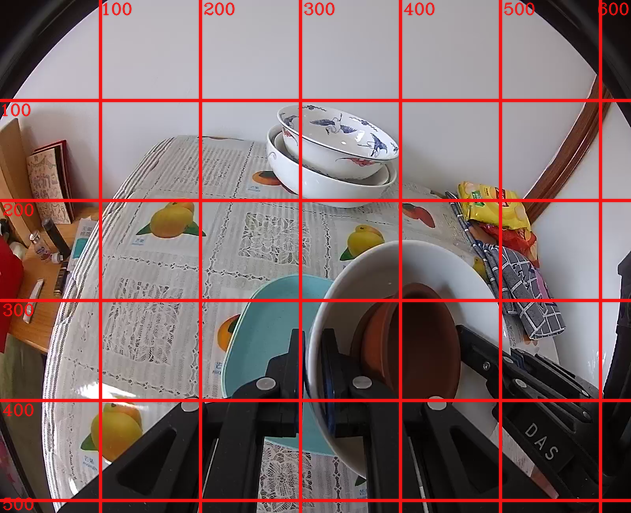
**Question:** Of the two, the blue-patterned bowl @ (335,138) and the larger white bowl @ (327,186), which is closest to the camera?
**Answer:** the larger white bowl

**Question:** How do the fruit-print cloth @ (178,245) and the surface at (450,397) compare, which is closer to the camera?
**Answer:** the surface at (450,397)

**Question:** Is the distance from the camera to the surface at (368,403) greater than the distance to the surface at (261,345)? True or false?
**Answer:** false

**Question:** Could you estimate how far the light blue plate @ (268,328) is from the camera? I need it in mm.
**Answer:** around 206 millimetres

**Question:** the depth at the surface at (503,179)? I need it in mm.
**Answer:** around 477 millimetres

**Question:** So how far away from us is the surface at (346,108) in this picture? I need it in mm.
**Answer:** around 362 millimetres

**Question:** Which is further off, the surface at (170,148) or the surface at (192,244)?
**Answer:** the surface at (170,148)

